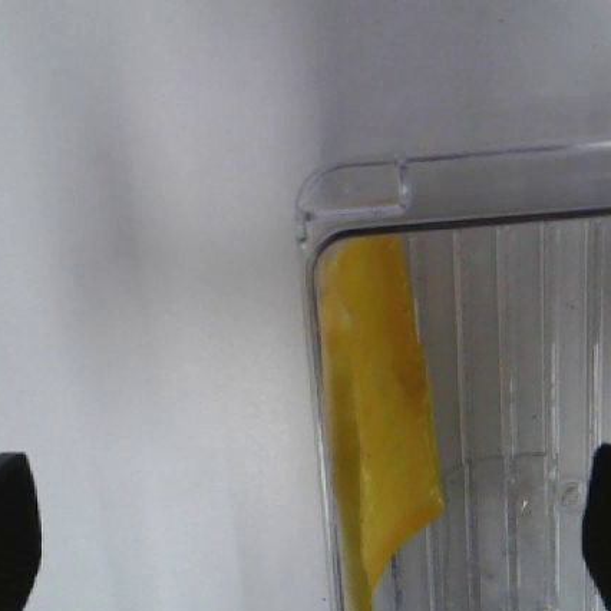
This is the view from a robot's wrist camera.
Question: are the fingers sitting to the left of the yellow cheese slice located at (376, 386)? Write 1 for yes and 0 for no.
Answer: 1

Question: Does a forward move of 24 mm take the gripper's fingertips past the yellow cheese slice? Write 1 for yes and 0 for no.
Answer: 0

